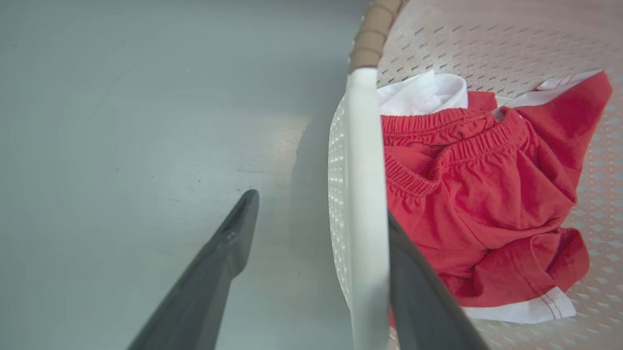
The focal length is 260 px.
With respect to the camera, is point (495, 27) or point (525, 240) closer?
point (495, 27)

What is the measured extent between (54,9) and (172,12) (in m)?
0.092

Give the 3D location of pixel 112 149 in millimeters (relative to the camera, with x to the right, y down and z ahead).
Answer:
(-163, -21, 204)

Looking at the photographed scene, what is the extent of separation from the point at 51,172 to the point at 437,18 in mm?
294

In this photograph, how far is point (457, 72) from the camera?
20.1cm

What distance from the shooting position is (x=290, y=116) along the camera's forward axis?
0.758 feet

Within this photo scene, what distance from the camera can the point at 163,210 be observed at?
8.29 inches

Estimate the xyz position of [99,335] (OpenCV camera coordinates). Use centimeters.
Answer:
(-18.2, 13.8, 20.0)

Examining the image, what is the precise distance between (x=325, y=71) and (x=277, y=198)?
12.4 centimetres

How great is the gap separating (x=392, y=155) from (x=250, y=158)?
11.9cm

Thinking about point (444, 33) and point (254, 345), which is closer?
point (444, 33)

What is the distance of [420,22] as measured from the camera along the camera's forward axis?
141mm

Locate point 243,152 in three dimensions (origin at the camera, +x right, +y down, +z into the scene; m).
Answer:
(-0.060, -0.019, 0.224)

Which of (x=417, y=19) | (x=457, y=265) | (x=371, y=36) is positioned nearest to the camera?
(x=371, y=36)

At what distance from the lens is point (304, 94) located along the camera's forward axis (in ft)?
0.765

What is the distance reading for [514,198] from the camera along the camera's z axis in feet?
0.614

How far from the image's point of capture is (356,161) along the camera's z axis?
0.265ft

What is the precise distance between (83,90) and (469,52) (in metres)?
0.294

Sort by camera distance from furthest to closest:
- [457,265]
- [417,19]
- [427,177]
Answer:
[457,265] > [427,177] > [417,19]

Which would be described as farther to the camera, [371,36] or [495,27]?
[495,27]

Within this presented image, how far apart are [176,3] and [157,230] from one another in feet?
0.625

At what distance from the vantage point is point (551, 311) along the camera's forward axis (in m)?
0.184

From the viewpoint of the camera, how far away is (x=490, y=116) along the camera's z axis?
19.3 centimetres
